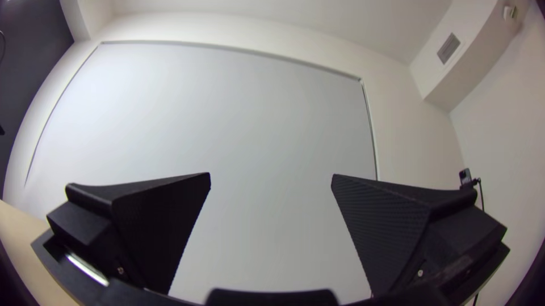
range to the surface at (227,154) (cm) = 69.7
range to the surface at (352,128) (cm) = 84.6
range to the surface at (334,45) (cm) = 112.0
